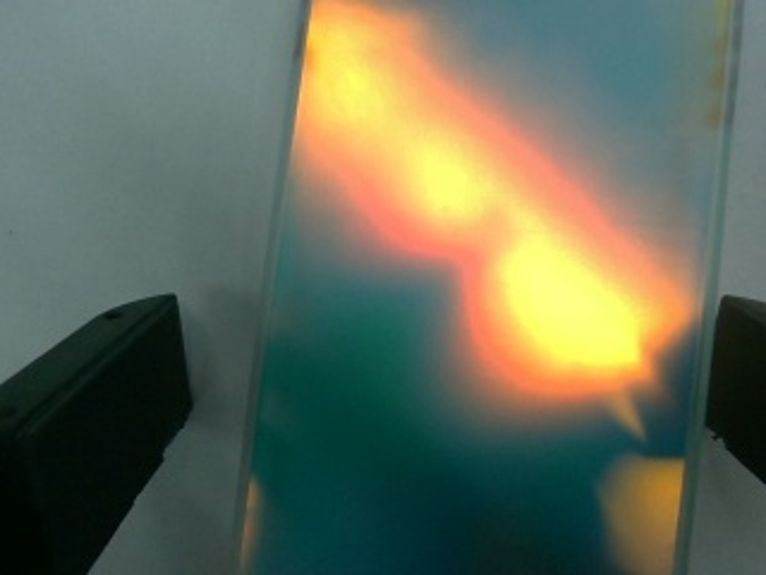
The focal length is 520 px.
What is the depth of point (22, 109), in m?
0.097
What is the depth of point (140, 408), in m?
0.070
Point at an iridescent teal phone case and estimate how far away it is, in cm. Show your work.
Position in the image: (475, 415)
Edge pixels: (276, 267), (707, 307)
Size in pixels = sqrt((707 - 276)^2 + (307 - 267)^2) = 433 px
Real size ≈ 7.0 cm
Distance = focal length * real size / size in pixels = 520 * 7.0 / 433 = 8.4 cm
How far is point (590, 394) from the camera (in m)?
0.083
